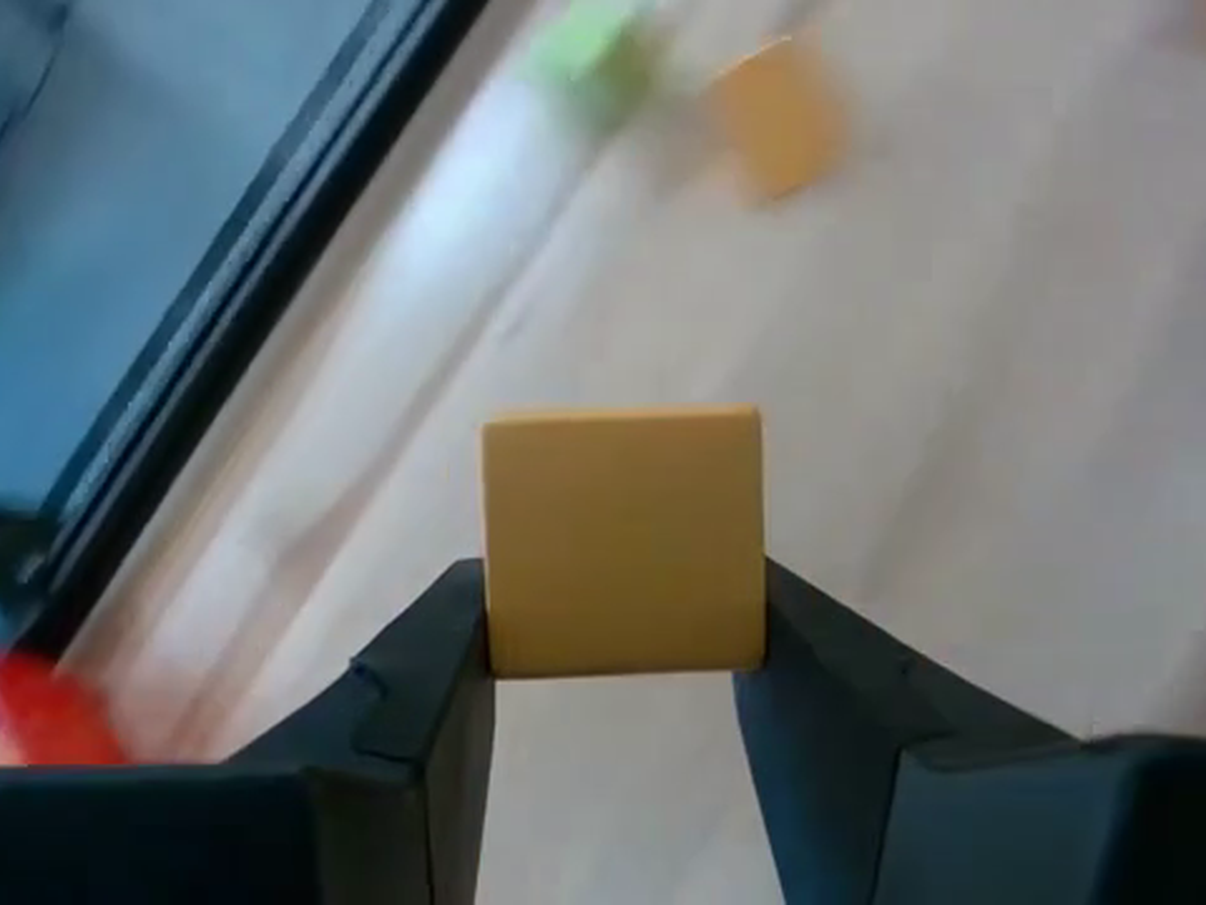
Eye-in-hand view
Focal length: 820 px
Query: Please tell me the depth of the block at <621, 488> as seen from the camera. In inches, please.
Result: 3.6 in
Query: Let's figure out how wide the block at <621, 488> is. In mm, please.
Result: 30 mm
